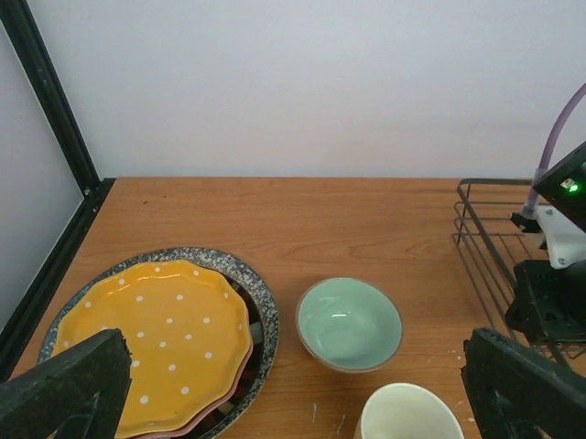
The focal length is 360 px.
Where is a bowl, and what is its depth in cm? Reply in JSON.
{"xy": [349, 323], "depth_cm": 44.0}
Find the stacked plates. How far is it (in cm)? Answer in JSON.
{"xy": [156, 343], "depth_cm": 37.8}
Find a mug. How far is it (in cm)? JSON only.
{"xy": [407, 413], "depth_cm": 31.8}
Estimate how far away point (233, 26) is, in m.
0.53
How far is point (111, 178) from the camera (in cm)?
69.7
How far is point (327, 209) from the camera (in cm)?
63.1
